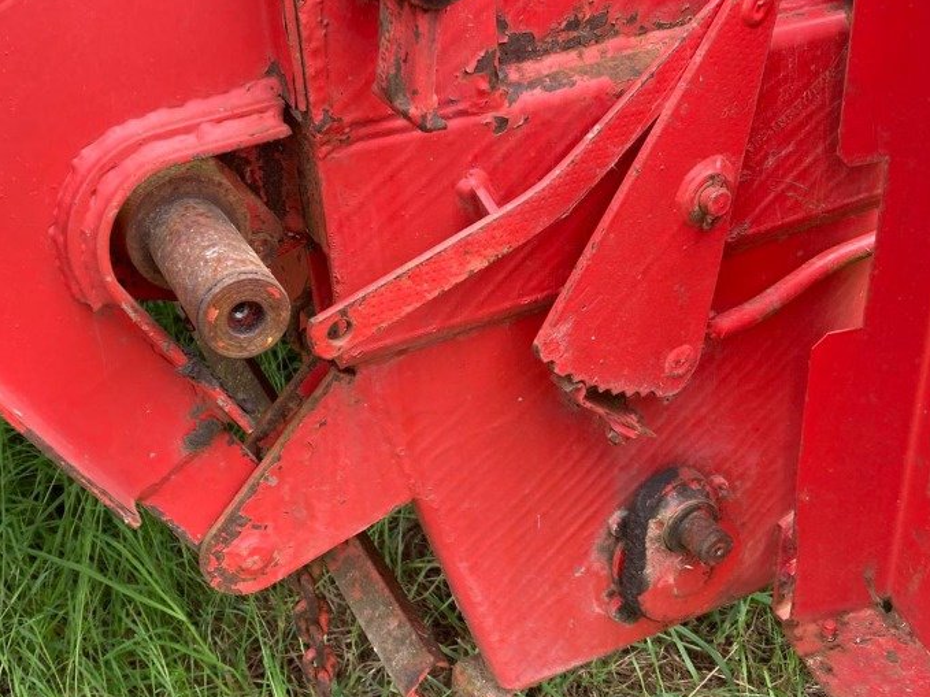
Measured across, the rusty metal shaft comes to 5.3 cm.
